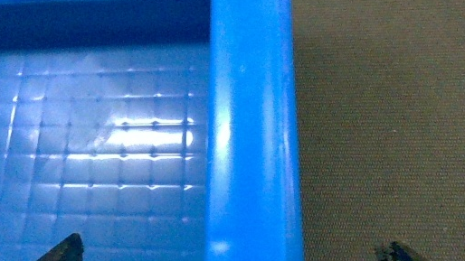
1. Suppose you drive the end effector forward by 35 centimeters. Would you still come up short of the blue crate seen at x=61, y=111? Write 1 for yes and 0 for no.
0
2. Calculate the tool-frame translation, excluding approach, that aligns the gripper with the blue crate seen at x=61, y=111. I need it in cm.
It's 10.9 centimeters to the left and 2.9 centimeters down in the gripper's frame.
